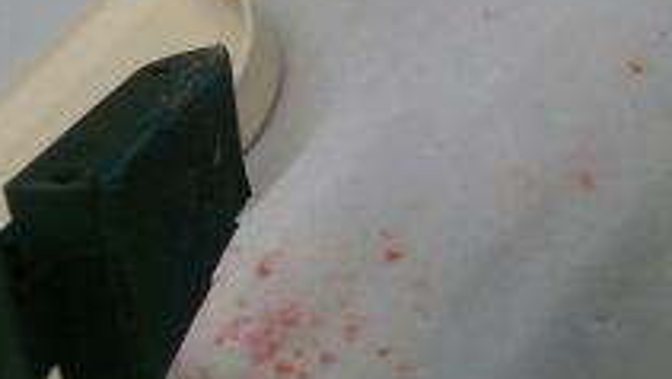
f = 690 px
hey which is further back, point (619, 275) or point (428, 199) point (428, 199)
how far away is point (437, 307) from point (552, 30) 7.2 cm
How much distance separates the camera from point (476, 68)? 16.6 cm
